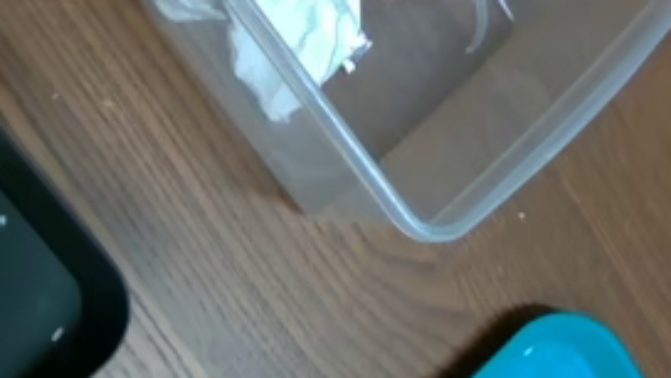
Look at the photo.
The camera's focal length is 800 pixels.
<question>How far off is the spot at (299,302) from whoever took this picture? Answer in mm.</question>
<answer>Roughly 364 millimeters.</answer>
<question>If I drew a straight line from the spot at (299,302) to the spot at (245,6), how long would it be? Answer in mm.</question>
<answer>Roughly 153 millimeters.</answer>
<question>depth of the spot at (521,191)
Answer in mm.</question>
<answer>Roughly 429 millimeters.</answer>
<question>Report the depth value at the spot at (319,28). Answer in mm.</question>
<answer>Roughly 350 millimeters.</answer>
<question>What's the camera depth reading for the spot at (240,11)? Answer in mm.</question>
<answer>Roughly 260 millimeters.</answer>
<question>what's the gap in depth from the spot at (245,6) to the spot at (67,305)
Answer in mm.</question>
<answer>Roughly 55 millimeters.</answer>
